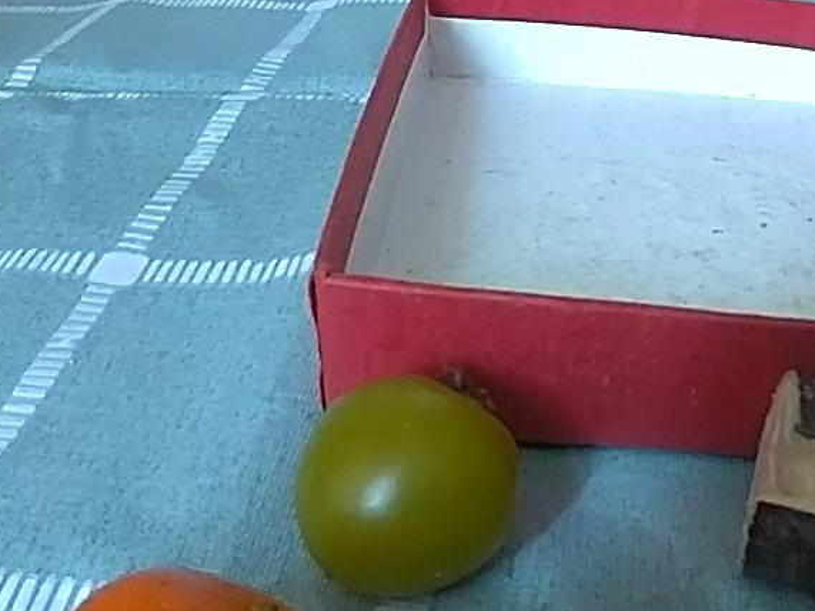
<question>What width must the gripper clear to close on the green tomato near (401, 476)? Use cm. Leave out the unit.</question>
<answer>3.3</answer>
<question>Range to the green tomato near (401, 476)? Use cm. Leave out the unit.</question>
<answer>15.4</answer>
